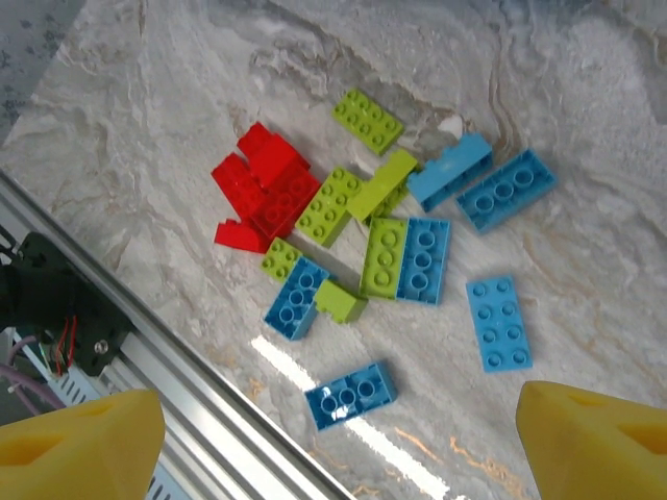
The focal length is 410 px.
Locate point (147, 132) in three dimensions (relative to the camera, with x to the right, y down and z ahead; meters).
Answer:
(-0.211, -0.133, 0.455)

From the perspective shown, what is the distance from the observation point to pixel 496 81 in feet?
1.07

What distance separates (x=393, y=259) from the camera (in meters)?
0.32

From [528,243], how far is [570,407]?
0.25m

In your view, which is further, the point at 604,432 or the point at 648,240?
the point at 648,240

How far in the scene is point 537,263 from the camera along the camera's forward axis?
29.5cm

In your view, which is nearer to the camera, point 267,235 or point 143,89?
point 267,235

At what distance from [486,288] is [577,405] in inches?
8.65

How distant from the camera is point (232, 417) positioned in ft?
1.19

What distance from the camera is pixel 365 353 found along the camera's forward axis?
32.8 cm

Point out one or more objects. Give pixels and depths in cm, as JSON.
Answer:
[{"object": "red bricks", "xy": [266, 193], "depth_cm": 36.4}, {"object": "ribbed aluminium rail", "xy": [208, 427], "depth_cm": 36.8}]

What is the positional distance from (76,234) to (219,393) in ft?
0.87

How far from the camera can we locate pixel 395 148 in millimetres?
348

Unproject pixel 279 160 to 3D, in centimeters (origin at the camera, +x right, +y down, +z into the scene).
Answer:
(-4.7, -7.7, 35.0)

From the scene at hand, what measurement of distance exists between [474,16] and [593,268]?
0.23m

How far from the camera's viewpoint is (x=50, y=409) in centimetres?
43.6

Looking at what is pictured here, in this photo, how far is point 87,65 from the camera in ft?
1.68

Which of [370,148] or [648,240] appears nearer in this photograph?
[648,240]
